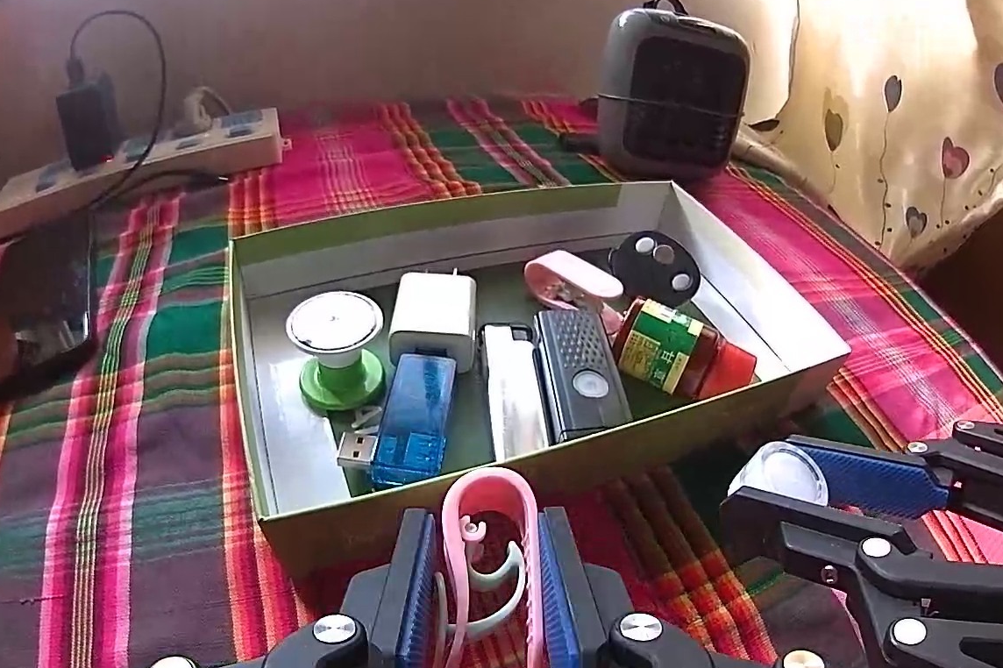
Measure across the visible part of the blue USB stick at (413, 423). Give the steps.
Actual size ≈ 2.2 cm
Edges: (380, 416), (446, 431)
Apparent size = √((446 − 380)² + (431 − 416)²) = 68 px
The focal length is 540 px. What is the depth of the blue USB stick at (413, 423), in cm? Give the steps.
Distance from the camera = focal length × actual size ÷ apparent size = 540 × 2.2 ÷ 68 = 17.5 cm
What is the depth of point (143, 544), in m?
0.151
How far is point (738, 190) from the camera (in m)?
0.401
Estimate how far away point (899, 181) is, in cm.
44.4
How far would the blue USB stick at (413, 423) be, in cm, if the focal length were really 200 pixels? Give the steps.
Distance from the camera = focal length × actual size ÷ apparent size = 200 × 2.2 ÷ 68 = 6.5 cm
